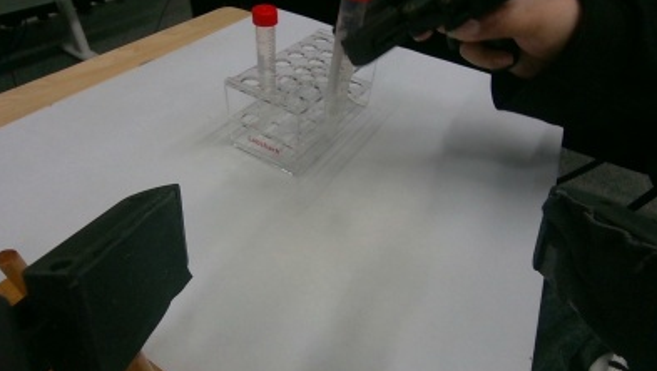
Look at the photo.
The estimated depth of the spot at pixel (442, 104) from the camera is 0.461 m.
The extra depth of the spot at pixel (376, 176) over the spot at pixel (442, 14) is 0.133 m.
Of the spot at pixel (266, 341) and the spot at pixel (356, 261), the lower depth value goes to the spot at pixel (266, 341).
Looking through the camera, the spot at pixel (462, 274) is about 0.282 m away.
